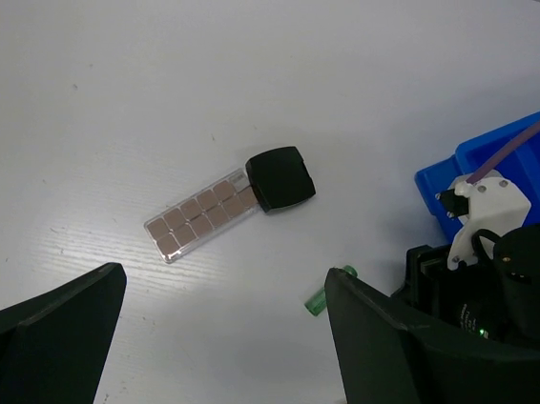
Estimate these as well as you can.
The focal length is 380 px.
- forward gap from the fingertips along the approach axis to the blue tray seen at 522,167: 236 mm
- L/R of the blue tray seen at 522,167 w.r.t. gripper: right
